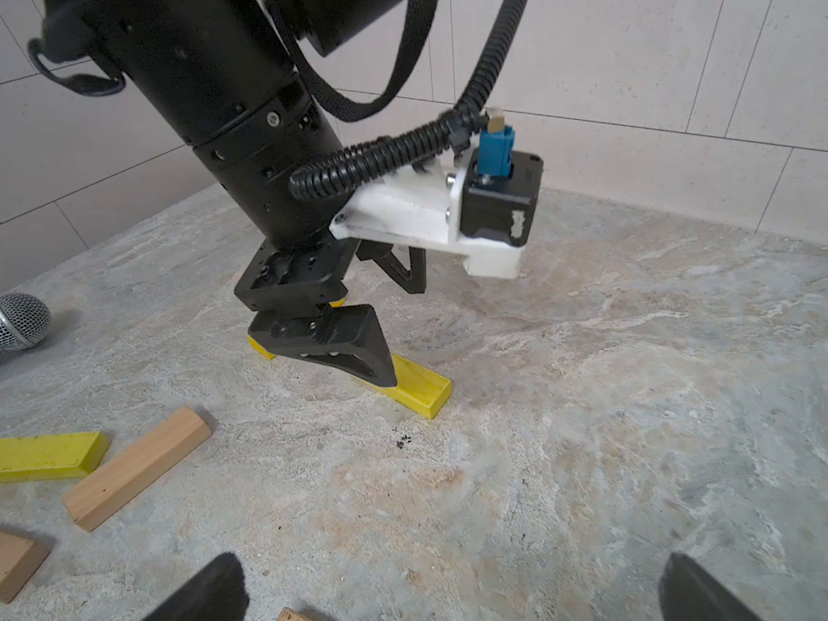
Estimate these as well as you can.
[request] If the gripper were to line up with the yellow block at (65, 455), would it shift left or right?
A) right
B) left
[reply] B)
[request] What's the remaining forward stroke to the yellow block at (65, 455)?
A) 17.5 cm
B) 6.1 cm
C) 3.6 cm
D) 10.3 cm
[reply] A)
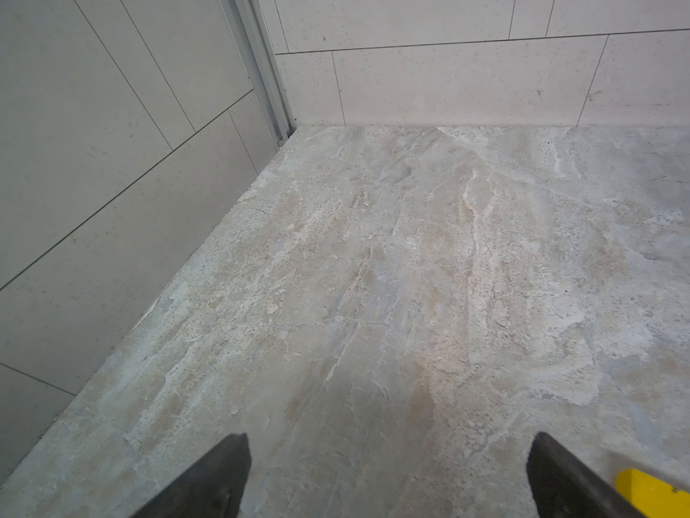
[request] If the gripper were to line up with the yellow block at (667, 505), would it shift left or right?
A) right
B) left
[reply] A)
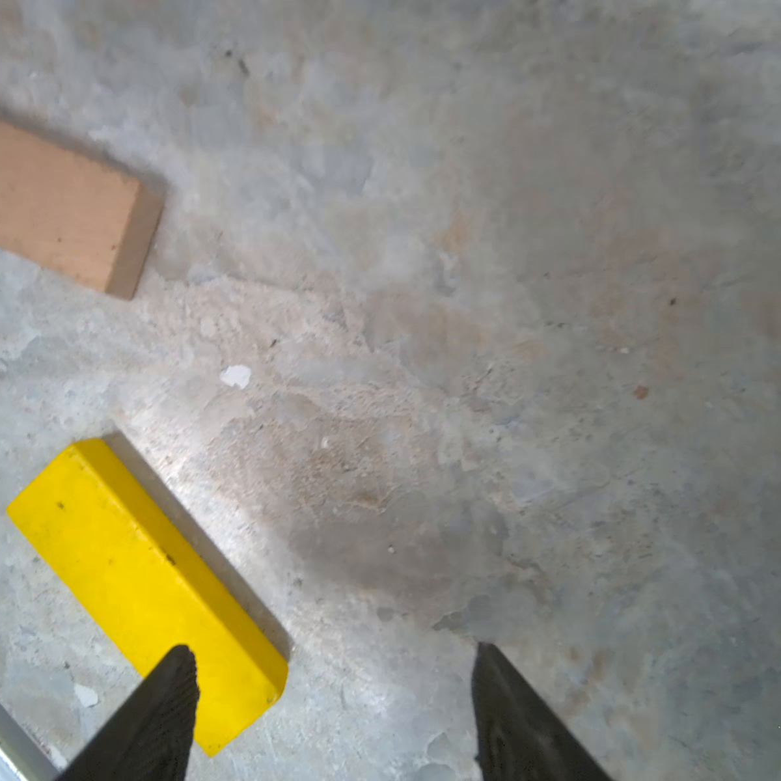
[request] If the gripper were to line up with the yellow block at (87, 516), would it shift left or right?
A) right
B) left
[reply] B)
